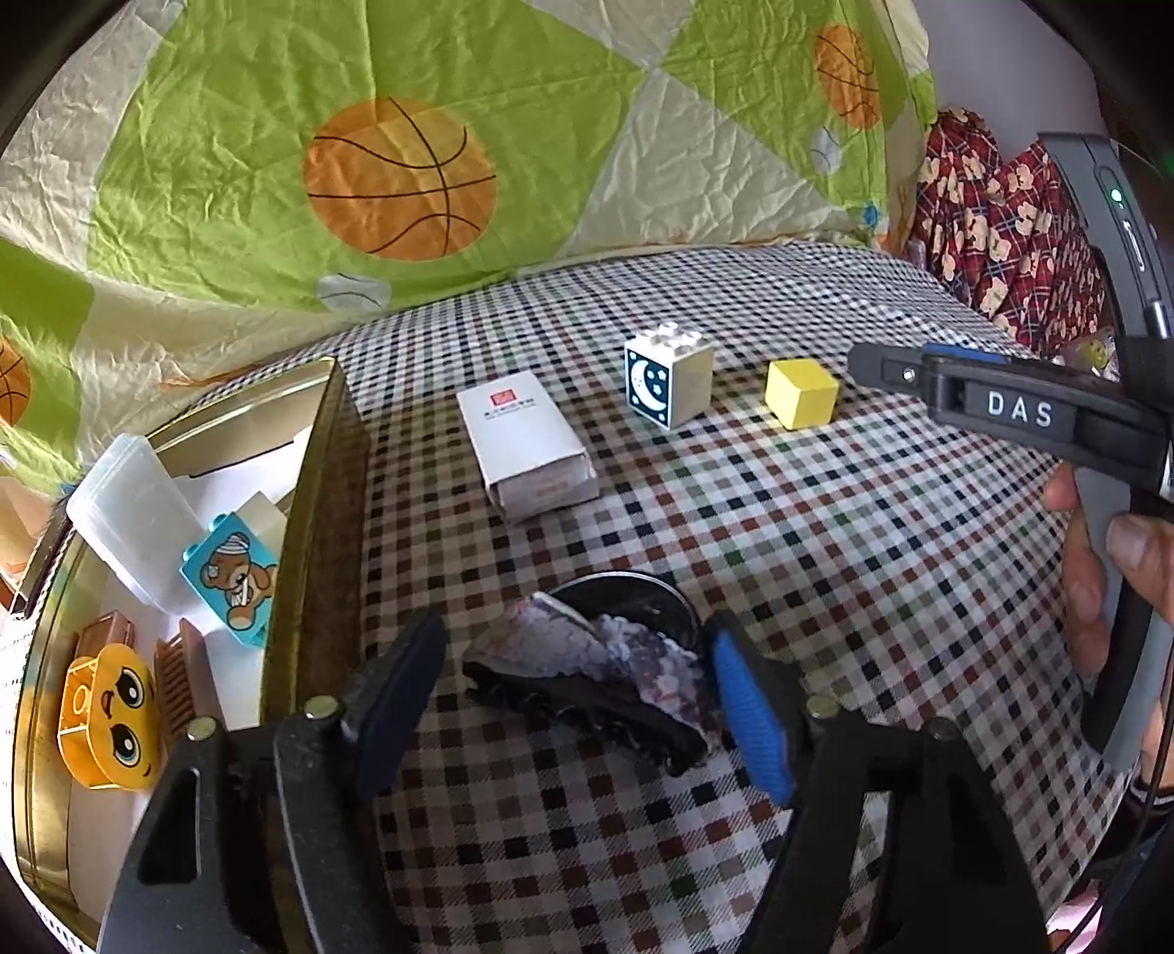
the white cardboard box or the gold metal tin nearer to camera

The gold metal tin is nearer the lens.

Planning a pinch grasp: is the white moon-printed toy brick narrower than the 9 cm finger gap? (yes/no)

yes

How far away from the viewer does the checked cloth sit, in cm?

15.3 cm or so.

